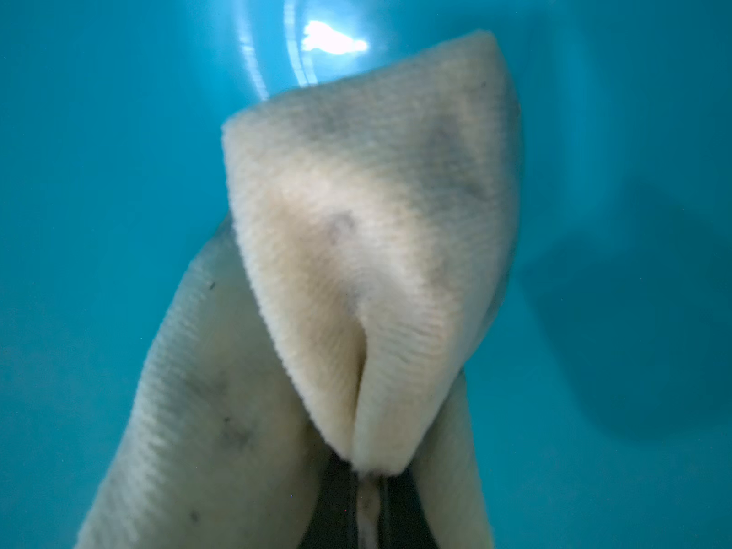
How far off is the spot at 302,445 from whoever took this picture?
9.6 cm

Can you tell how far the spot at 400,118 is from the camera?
6.6 cm

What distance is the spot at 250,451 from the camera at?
9.0 cm

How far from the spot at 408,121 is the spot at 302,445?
9.0 cm

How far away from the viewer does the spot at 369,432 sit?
8.1 cm

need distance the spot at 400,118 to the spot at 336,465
8.3 cm

